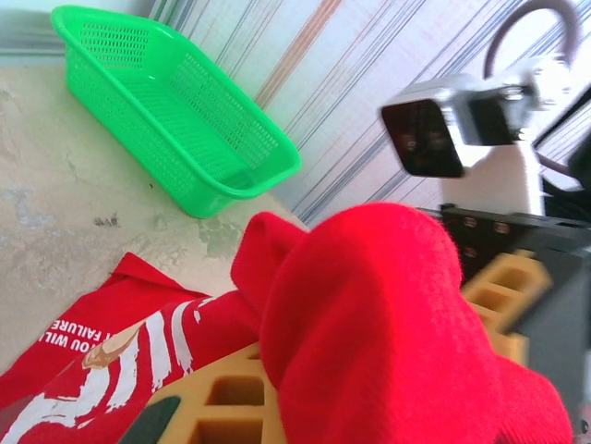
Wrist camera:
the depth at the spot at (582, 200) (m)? About 0.195 meters.
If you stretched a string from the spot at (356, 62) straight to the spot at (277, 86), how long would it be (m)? About 0.157 meters.
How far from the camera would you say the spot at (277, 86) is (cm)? About 69.3 centimeters.
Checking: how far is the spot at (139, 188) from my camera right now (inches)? About 19.6 inches.
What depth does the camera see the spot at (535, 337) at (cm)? About 10.2 centimeters.
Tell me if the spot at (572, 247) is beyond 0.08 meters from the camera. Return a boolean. True
